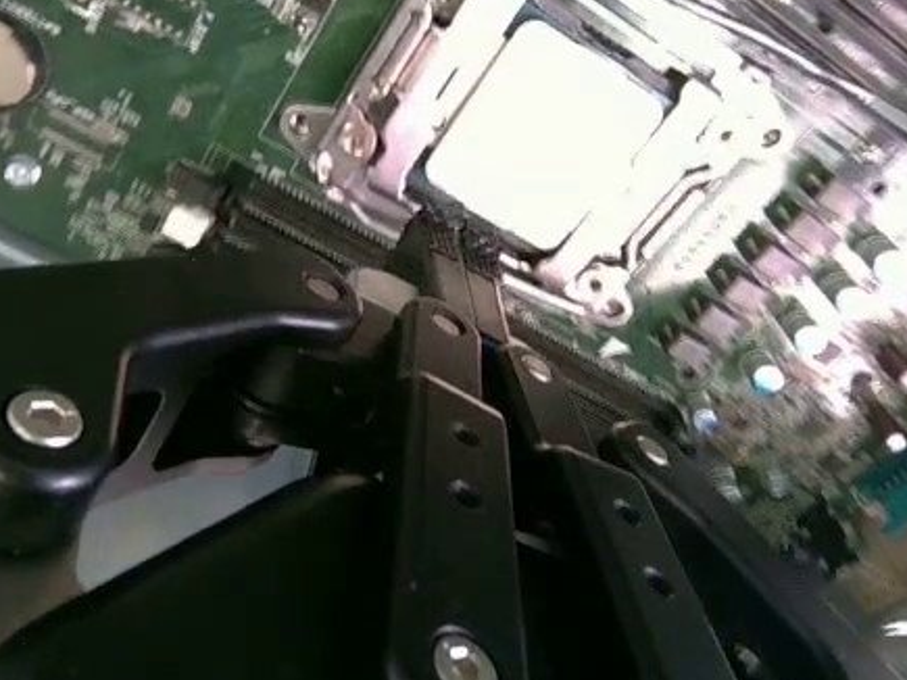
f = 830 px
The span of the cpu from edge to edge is 42 mm.
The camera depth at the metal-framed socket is 176 mm.
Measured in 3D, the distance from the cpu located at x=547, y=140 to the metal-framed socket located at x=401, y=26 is 41 mm.
